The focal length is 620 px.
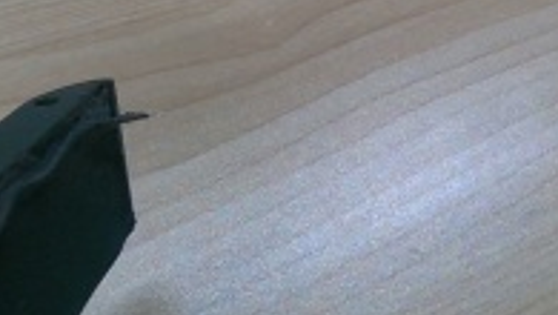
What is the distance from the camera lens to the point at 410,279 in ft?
0.448

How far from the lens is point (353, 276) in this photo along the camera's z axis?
136 millimetres

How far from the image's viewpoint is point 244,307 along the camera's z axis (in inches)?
5.18

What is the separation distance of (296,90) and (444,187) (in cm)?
4.4

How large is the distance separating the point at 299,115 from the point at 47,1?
0.236 ft

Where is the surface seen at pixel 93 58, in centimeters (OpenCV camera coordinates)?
(-4.5, -2.5, 15.8)

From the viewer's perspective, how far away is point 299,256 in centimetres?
13.7

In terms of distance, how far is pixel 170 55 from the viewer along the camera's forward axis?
0.526 ft

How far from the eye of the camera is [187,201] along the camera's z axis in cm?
14.2

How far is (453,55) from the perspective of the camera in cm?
16.8

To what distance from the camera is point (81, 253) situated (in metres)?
0.090

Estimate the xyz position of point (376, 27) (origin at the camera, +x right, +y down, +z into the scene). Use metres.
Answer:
(0.027, -0.036, 0.170)

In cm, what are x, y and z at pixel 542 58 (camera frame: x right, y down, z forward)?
(7.6, -2.8, 17.0)

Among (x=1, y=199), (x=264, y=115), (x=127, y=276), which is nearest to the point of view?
(x=1, y=199)

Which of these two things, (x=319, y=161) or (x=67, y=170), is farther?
(x=319, y=161)

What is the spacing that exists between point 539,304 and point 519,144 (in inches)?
1.65

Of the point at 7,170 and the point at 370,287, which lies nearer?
the point at 7,170

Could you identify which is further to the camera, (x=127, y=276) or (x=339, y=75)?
(x=339, y=75)

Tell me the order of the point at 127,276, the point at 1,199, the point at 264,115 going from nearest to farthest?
1. the point at 1,199
2. the point at 127,276
3. the point at 264,115

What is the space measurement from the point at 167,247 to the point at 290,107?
0.045 meters

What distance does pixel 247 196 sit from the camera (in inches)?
5.65

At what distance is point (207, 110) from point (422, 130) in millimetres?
54

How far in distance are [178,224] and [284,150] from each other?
3.0 cm
